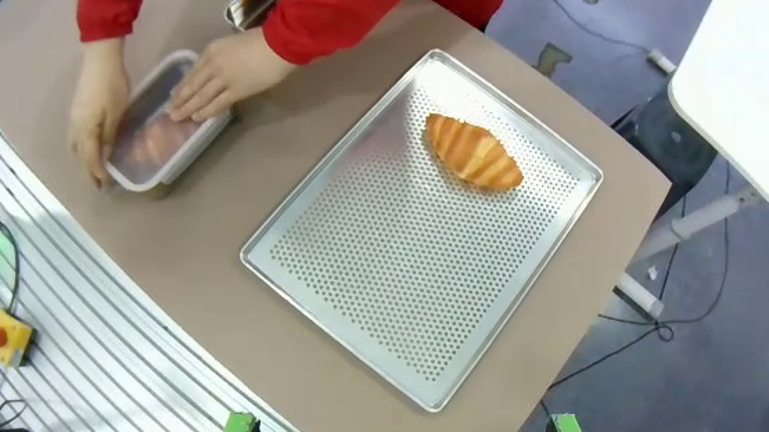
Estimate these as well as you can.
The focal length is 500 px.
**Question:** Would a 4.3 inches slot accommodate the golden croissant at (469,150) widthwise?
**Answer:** Yes

